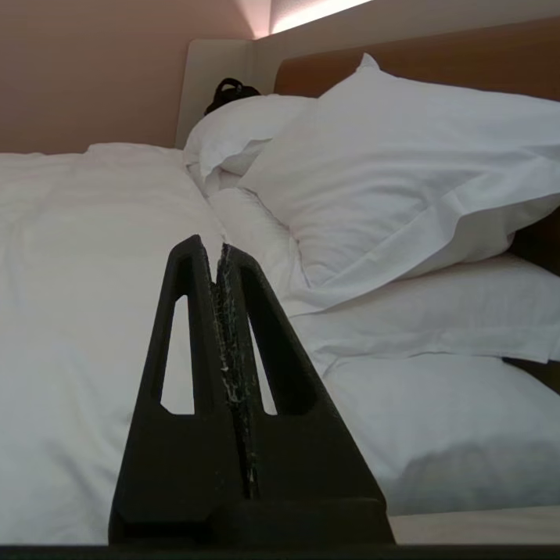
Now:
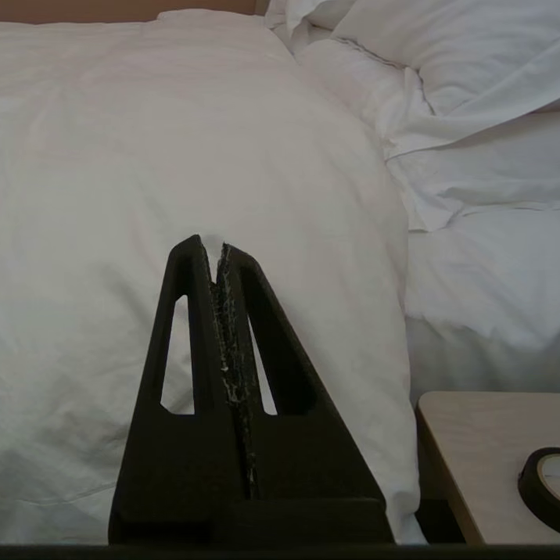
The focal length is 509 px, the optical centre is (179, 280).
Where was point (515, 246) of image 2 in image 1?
[373, 392]
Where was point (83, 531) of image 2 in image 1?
out of view
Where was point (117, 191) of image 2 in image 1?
[59, 370]
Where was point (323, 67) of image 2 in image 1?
[229, 220]
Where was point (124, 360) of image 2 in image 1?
[67, 521]
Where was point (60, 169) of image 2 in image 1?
[10, 347]
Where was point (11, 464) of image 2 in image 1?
out of view
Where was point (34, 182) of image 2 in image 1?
out of view
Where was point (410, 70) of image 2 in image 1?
[293, 239]
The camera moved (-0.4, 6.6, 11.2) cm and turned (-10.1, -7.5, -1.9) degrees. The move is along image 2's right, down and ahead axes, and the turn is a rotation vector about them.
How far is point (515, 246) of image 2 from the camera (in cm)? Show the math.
Same point in image 1: (373, 392)
Lens distortion: small
Without the rotation = (373, 392) rotated by (10.1, 7.5, 1.9) degrees = (445, 312)
Shift in x = 445 - 515 = -70 px
Pixels from centre = 445 - 179 = 266 px
Depth = (focal length * move right - pixels from centre * move ahead) / shift = (509 * (-0.4) - 266 * 11.2) / (-70) = (-203.6 - 2979.2) / (-70) = -3182.8 / (-70) = 45.5 cm
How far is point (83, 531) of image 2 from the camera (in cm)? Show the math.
Same point in image 1: out of view, so can't triangulate
Depth by eye ≈ 34.8 cm
